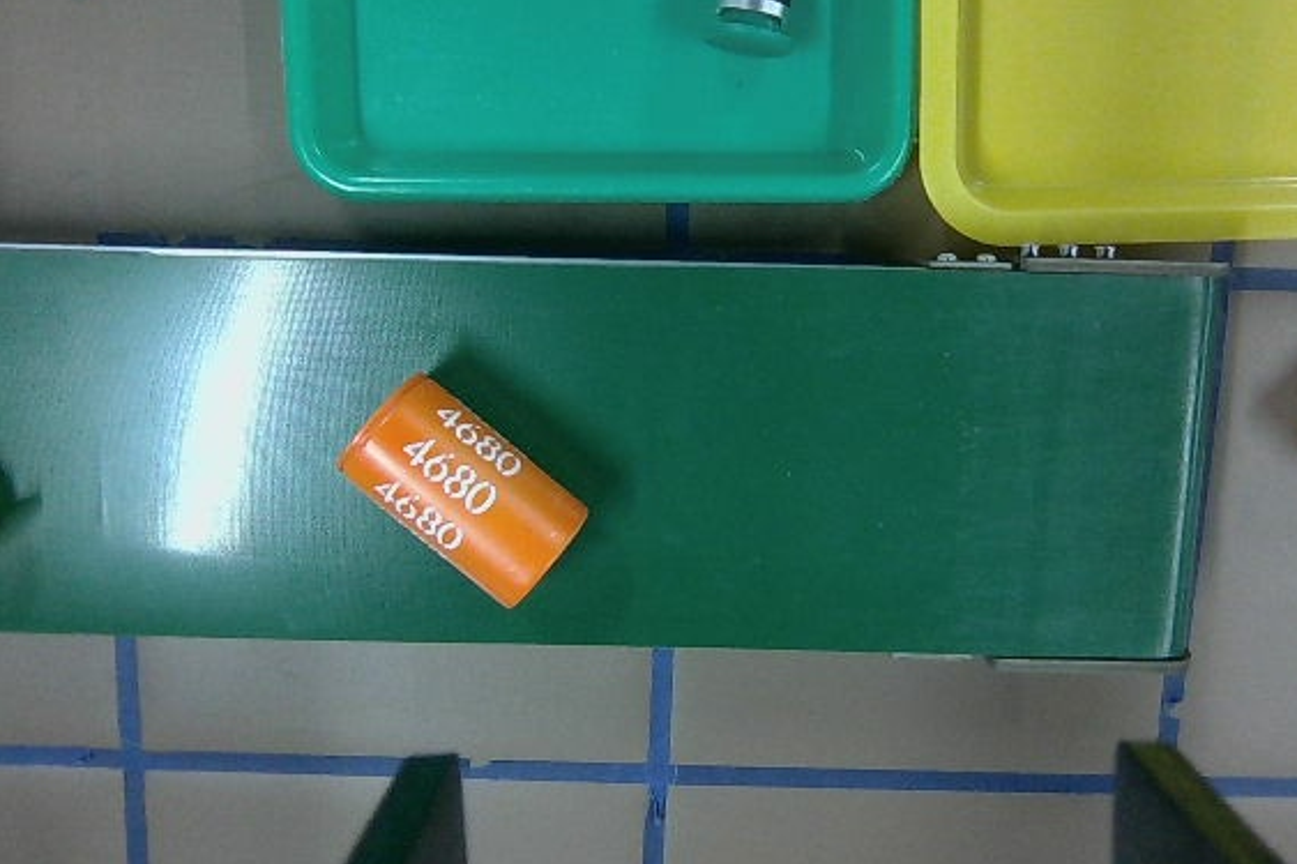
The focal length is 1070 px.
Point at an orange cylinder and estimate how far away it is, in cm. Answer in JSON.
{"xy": [434, 466], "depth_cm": 38.6}
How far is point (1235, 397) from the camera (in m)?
0.473
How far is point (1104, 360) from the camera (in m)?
0.402
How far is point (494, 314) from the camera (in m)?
0.399
